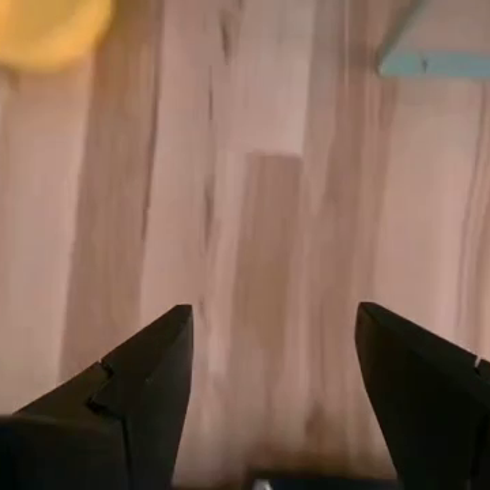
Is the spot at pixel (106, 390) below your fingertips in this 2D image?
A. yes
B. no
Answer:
A
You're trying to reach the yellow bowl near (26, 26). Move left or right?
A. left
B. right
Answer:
A
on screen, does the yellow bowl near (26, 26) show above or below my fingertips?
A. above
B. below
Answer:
A
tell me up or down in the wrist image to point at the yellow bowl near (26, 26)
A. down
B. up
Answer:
B
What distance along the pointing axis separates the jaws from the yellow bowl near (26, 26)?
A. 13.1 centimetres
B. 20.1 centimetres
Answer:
B
